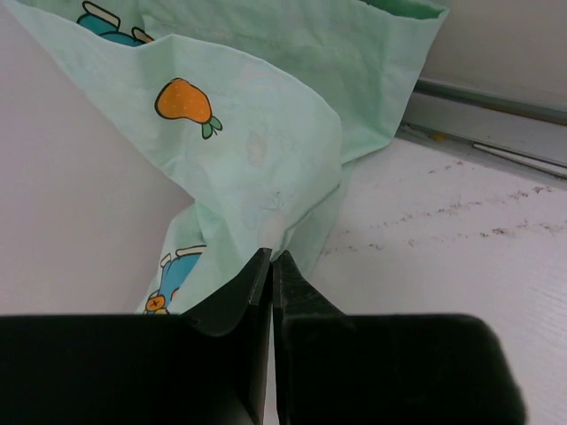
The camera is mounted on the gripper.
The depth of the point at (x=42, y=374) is thirty-one millimetres.
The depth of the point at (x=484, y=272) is one hundred seventy-three millimetres.
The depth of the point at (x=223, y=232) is two hundred seventeen millimetres.
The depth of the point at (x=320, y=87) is two hundred thirty-one millimetres.
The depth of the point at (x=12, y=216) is two hundred nine millimetres.
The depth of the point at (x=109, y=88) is one hundred sixty-one millimetres.
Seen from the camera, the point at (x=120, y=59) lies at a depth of one hundred forty-seven millimetres.
